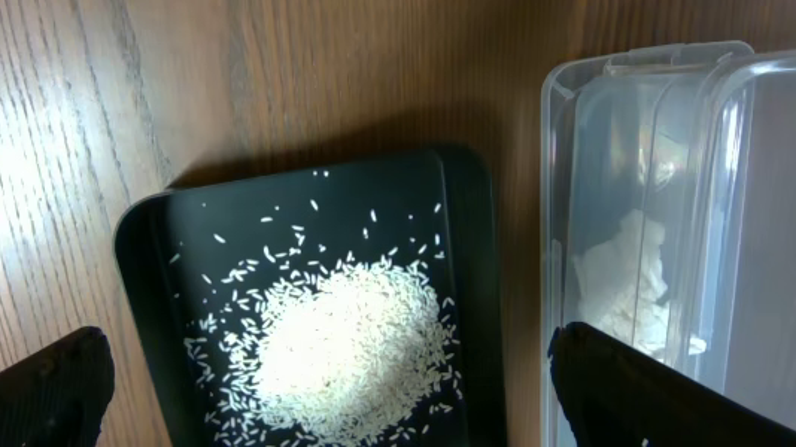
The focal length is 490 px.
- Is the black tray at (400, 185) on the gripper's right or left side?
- right
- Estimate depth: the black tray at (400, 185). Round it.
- 28 centimeters
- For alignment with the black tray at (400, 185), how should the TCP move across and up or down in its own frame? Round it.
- right: 4 centimeters, then down: 5 centimeters
